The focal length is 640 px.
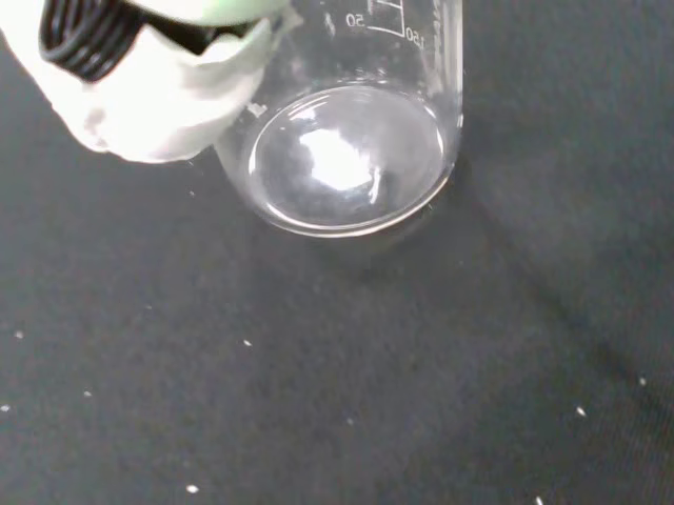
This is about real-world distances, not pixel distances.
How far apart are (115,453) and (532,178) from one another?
0.125 metres

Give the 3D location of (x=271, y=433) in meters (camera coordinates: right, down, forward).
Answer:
(-0.016, 0.041, 0.146)

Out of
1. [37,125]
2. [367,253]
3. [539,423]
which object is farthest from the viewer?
[37,125]

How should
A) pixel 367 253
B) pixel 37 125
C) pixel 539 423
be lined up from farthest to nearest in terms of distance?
pixel 37 125
pixel 367 253
pixel 539 423

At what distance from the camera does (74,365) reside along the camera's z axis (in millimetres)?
174

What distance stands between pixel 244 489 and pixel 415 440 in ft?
0.126

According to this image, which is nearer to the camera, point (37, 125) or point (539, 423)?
point (539, 423)

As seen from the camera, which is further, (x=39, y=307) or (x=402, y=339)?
(x=39, y=307)

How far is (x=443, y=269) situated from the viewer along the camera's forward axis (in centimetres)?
16.0

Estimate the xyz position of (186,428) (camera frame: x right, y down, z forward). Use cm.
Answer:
(-3.6, 4.1, 15.3)

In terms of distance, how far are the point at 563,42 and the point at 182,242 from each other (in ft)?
0.431

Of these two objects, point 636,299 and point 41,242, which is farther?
point 41,242

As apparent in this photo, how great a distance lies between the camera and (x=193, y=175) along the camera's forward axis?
0.210 meters

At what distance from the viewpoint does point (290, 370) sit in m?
0.154

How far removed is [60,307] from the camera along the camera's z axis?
189mm

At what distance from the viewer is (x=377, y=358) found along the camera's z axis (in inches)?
5.90

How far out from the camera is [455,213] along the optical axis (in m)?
0.171

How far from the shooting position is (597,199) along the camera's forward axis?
0.160m

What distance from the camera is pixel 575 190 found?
164 millimetres

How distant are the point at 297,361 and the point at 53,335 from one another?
0.076 meters

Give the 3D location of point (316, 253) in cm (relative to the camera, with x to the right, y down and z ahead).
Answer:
(-0.6, 0.0, 17.5)

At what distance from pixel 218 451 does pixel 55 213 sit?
11.5 cm
